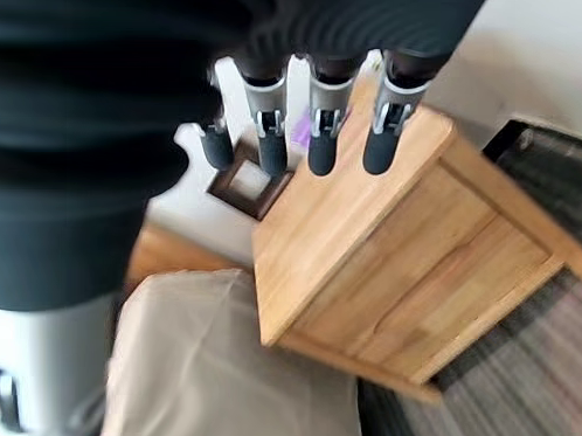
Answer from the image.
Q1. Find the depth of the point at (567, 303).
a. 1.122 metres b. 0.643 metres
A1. b.

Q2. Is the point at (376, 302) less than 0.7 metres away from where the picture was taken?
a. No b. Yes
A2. b.

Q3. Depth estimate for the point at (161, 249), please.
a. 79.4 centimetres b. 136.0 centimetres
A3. a.

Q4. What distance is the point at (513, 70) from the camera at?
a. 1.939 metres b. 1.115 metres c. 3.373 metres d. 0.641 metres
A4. d.

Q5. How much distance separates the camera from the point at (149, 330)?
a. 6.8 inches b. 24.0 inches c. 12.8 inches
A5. b.

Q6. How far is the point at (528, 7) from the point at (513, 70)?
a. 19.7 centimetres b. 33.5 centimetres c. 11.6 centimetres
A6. a.

